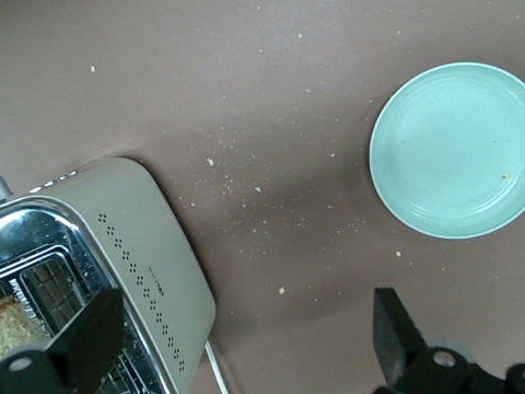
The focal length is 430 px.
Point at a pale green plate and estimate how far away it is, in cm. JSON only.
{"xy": [462, 139], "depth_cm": 47.9}
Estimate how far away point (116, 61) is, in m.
0.495
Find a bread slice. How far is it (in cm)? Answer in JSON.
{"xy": [7, 327], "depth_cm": 35.0}
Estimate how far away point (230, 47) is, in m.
0.484
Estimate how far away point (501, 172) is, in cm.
48.2
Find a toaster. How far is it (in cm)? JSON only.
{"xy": [96, 229], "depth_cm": 35.5}
